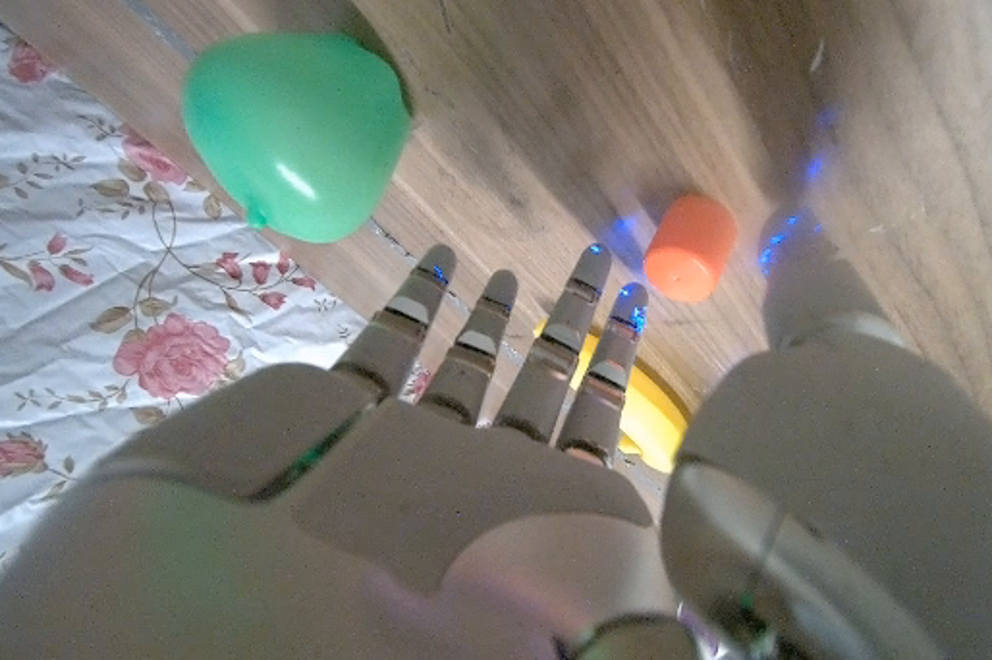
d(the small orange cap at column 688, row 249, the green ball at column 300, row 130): 13.6 cm
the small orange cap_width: 2.6 cm
